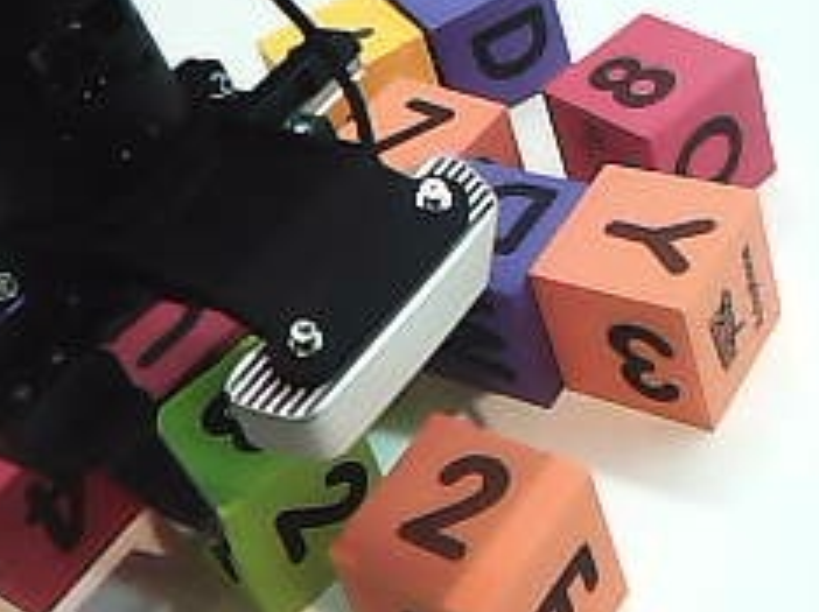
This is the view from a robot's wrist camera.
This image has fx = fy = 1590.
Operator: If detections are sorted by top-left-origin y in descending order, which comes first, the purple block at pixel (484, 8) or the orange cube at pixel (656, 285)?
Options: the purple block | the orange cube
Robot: the orange cube
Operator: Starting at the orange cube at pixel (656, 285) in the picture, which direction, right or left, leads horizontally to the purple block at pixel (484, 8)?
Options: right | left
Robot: left
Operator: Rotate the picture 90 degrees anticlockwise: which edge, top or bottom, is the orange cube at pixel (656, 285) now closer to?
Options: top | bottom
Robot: top
